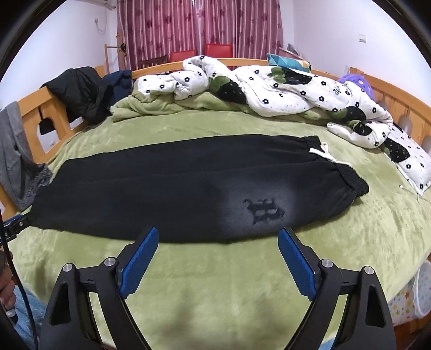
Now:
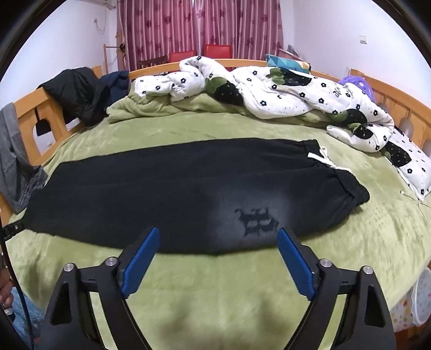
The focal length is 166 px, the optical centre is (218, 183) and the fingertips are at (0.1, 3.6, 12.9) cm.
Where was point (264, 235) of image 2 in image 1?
[271, 223]
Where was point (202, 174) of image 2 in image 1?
[210, 169]
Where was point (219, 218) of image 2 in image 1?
[229, 208]
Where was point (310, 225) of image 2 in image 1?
[313, 214]
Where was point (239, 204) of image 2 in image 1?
[247, 194]
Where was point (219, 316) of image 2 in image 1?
[232, 302]
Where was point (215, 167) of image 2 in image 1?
[222, 162]
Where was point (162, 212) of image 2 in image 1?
[173, 204]
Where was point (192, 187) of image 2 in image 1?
[201, 180]
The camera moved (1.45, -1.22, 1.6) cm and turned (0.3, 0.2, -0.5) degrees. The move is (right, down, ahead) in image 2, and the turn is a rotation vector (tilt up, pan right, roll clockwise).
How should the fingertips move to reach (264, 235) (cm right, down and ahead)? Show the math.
In image 1: (271, 223)
Lens distortion: small
Without the rotation = (271, 223) rotated by (-0.3, -0.2, 0.5) degrees = (270, 224)
Shift in y = 224 - 235 = -11 px
Pixels from centre = 224 - 183 = 41 px
Depth = (focal length * move down - pixels from centre * move ahead) / shift = (166 * (-1.22) - 41 * 1.6) / (-11) = (-202.52 - 65.6) / (-11) = -268.12 / (-11) = 24.4 cm
Right of the camera ≈ 7.2 cm
Down from the camera ≈ 8.1 cm
Offset = (right, down, depth) - fingertips = (7.2, 8.1, 24.4) - (0.1, 3.6, 12.9) = (7.1, 4.5, 11.5) cm
Would closing now pinch that exact spot? no
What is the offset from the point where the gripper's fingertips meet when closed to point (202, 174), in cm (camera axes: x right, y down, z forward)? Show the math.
In image 1: (210, 169)
Lens distortion: small
Without the rotation = (210, 169) rotated by (-0.3, -0.2, 0.5) degrees = (210, 170)
Shift in x = 210 - 202 = 8 px, too small to triangulate
Depth ≈ 36.7 cm
Right of the camera = (x - centre x) * depth / focal length = (202 - 218) * 36.7 / 166 = -3.5 cm
Down from the camera = (y - centre y) * depth / focal length = (174 - 183) * 36.7 / 166 = -2.0 cm
Offset = (right, down, depth) - fingertips = (-3.5, -2.0, 36.7) - (0.1, 3.6, 12.9) = (-3.6, -5.6, 23.8) cm
Would closing now pinch that exact spot? no
